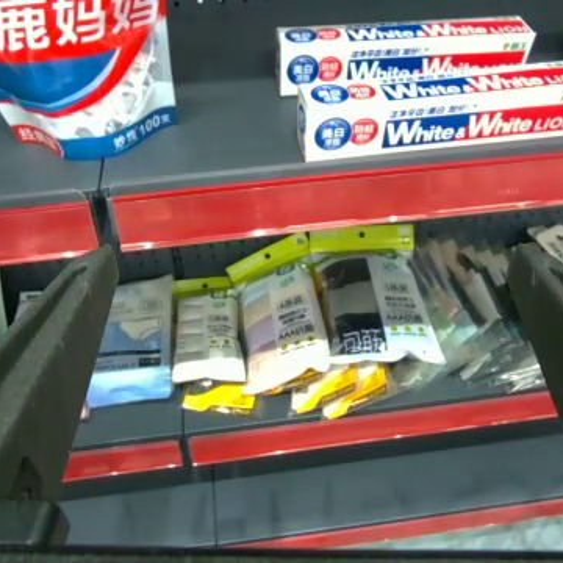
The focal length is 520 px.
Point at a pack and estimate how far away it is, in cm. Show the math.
Position in the image: (329, 53)
Edges: (276, 62), (532, 43)
Size in pixels = sqrt((532 - 276)^2 + (62 - 43)^2) = 257 px
True size: about 20.6 cm
Depth = focal length * true size / size in pixels = 520 * 20.6 / 257 = 41.7 cm
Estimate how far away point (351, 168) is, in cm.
35.8
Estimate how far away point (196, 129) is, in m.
0.40
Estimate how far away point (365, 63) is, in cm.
41.1
